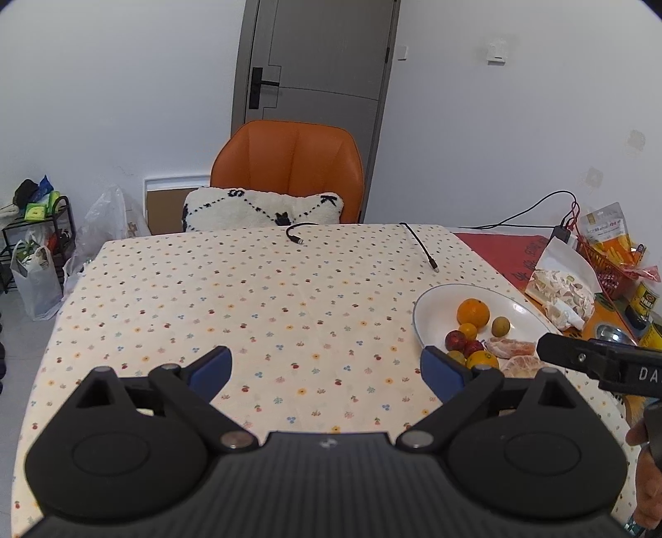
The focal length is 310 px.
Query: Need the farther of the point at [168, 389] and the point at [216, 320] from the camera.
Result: The point at [216, 320]
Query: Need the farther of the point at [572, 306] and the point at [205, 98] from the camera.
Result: The point at [205, 98]
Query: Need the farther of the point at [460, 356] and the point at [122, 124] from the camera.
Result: The point at [122, 124]
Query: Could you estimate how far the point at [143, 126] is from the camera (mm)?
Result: About 1253 millimeters
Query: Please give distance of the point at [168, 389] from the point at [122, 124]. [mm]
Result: About 1731 millimeters
